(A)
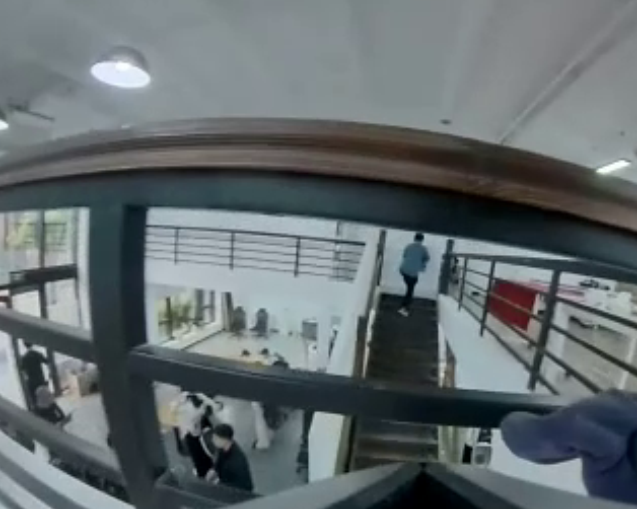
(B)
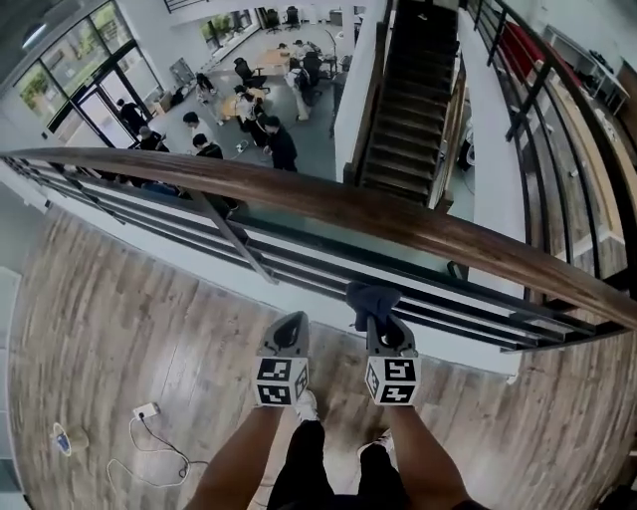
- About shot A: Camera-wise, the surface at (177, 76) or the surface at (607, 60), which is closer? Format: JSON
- {"value": "surface at (607, 60)"}
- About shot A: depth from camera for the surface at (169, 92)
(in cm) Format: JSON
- {"value_cm": 577}
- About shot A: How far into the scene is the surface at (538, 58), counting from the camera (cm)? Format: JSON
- {"value_cm": 304}
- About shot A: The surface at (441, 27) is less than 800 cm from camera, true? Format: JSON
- {"value": true}
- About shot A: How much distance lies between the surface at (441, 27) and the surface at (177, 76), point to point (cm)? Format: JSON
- {"value_cm": 433}
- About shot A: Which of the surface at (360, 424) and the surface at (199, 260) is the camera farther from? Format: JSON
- {"value": "surface at (199, 260)"}
